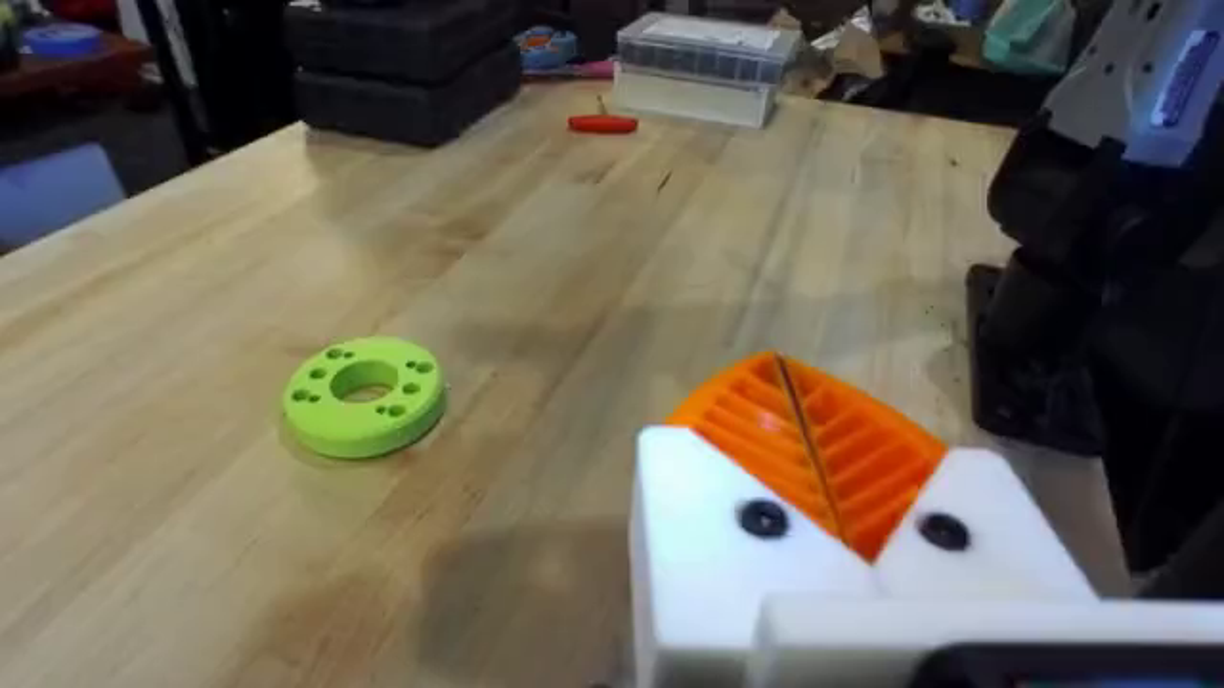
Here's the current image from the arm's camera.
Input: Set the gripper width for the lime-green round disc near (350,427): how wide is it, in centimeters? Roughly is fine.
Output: Approximately 8 centimeters.
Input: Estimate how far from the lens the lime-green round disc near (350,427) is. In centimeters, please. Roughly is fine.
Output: Approximately 37 centimeters.
